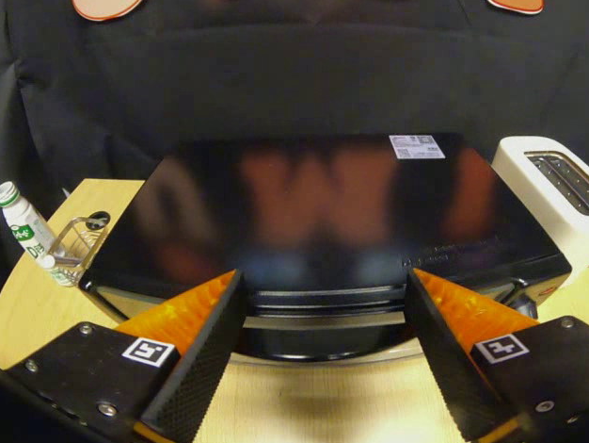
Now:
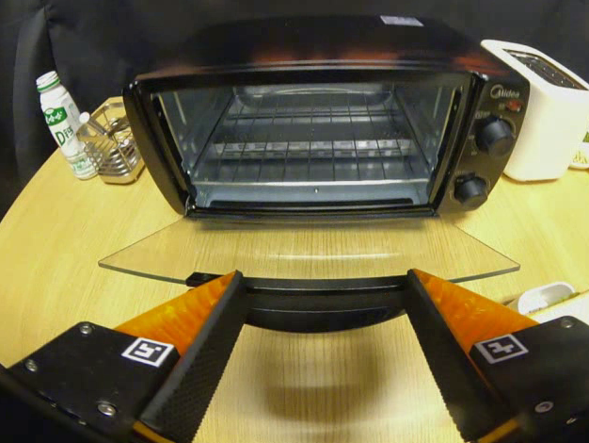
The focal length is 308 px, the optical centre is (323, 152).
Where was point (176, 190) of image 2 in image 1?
hidden
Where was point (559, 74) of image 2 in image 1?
[583, 181]
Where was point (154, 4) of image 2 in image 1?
[127, 72]
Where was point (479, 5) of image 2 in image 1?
[491, 75]
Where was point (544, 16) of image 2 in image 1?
[557, 80]
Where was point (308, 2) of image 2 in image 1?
[298, 79]
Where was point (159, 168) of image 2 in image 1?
hidden
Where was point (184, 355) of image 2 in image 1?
on the gripper
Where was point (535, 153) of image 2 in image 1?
hidden
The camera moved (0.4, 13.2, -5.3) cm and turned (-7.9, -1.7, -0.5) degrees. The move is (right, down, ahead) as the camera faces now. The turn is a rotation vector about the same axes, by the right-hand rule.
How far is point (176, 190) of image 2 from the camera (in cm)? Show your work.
In image 1: hidden, so can't triangulate
Depth by eye ≈ 27.3 cm
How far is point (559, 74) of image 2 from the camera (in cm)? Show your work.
In image 1: (583, 181)
Lens distortion: too large to triangulate
Depth by eye ≈ 31.8 cm
